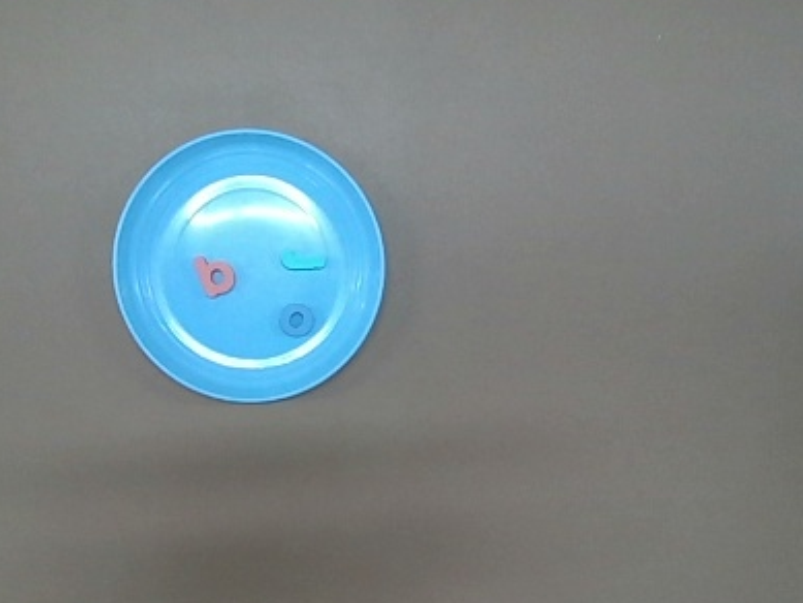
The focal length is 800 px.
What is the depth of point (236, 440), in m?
0.622
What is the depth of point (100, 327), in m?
0.606
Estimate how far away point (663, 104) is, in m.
0.600
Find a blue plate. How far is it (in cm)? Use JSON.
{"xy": [153, 312], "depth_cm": 59.3}
